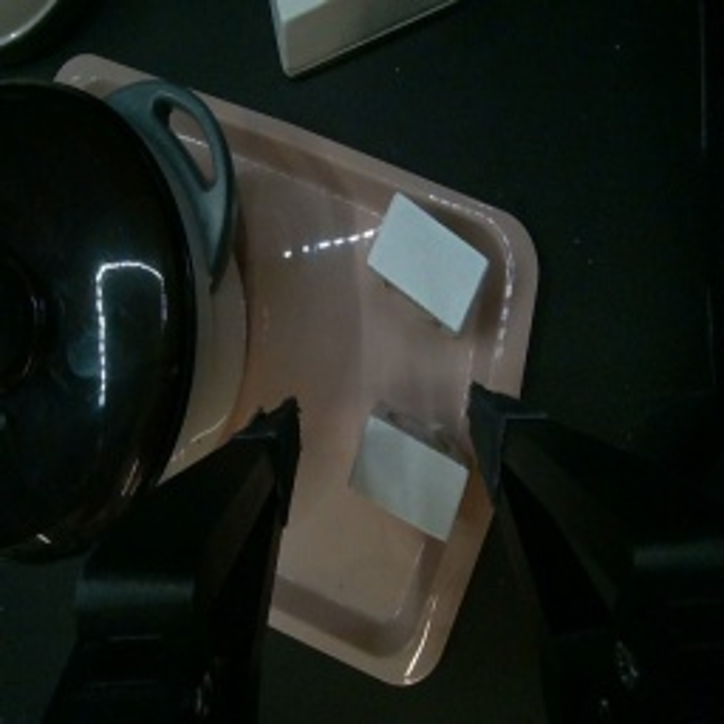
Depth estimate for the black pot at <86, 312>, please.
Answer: 12.7 centimeters
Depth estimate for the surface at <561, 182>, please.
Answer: 18.5 centimeters
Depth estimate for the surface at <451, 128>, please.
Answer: 19.0 centimeters
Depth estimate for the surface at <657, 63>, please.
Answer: 18.1 centimeters
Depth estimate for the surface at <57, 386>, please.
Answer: 12.6 centimeters
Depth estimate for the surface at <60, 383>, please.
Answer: 12.6 centimeters
